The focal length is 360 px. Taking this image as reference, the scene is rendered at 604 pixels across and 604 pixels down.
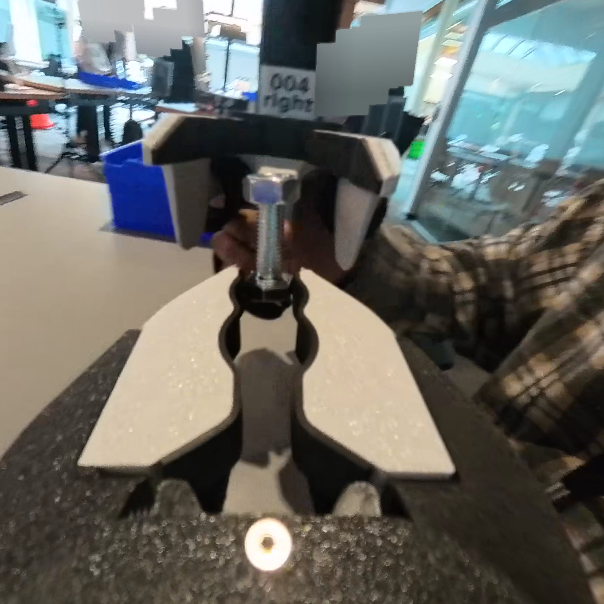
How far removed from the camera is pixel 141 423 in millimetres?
67

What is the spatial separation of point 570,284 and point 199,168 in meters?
0.311

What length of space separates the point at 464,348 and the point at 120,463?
16.01 inches

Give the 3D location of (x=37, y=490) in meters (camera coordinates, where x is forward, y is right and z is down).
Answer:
(0.055, -0.044, 0.031)

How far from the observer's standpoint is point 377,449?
0.224 ft

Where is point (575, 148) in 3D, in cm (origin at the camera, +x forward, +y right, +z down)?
(285.4, 199.9, -114.1)

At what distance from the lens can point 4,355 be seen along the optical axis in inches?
9.99

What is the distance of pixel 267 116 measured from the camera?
0.187m

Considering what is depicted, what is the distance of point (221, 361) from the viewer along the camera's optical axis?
3.29 inches

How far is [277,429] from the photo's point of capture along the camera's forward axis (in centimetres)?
25.7

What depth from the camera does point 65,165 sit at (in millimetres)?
3403

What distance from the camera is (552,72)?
3115mm

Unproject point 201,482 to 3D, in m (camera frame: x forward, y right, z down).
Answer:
(0.071, -0.021, 0.037)

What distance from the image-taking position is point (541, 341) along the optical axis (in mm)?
312

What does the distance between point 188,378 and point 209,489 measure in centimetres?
16.0
